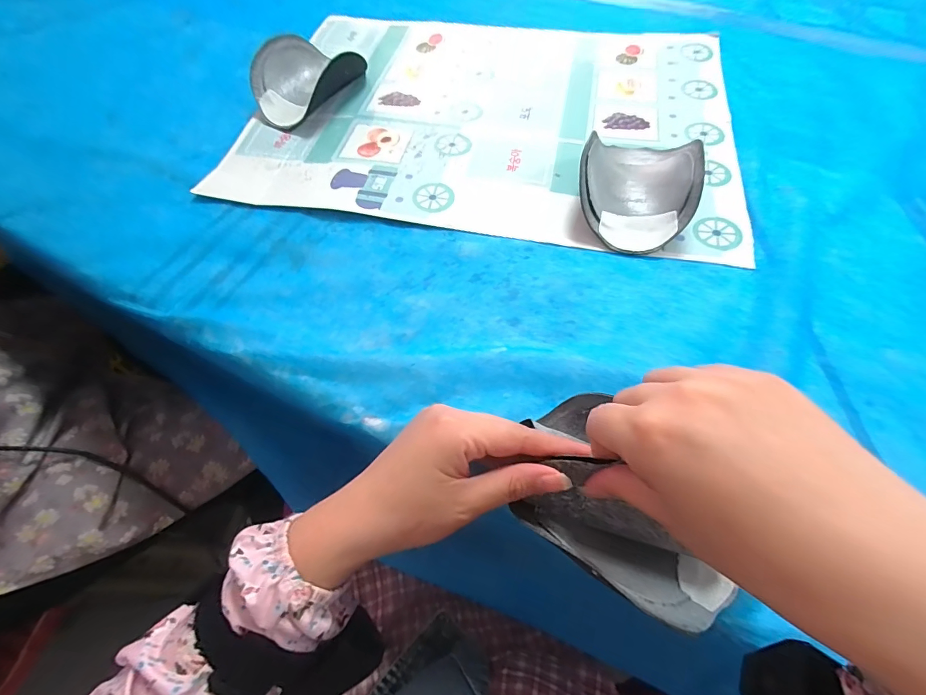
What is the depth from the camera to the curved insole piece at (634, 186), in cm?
37.6
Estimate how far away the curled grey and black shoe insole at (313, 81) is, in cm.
48.8
